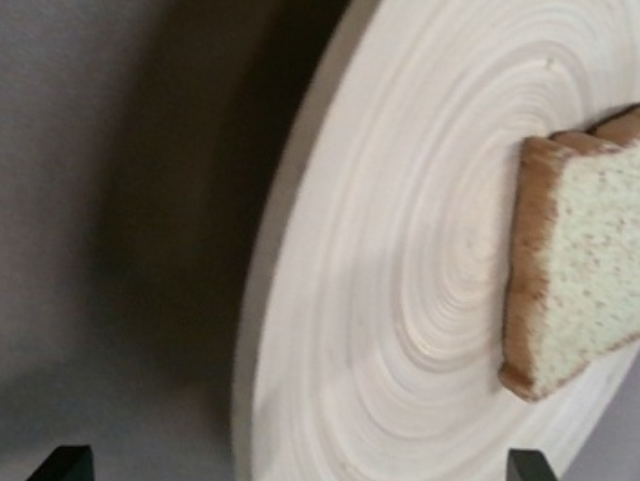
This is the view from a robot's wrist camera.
From the camera, how far is the spot at <183, 418> (centimetres)? Number only.
19.5
distance camera the spot at <434, 64>
Answer in centimetres. Number only.
19.3
distance camera the spot at <480, 386>
Answer in centimetres. Number only.
29.4
does the camera sit more than 10 centimetres from the spot at <217, 324>
Yes
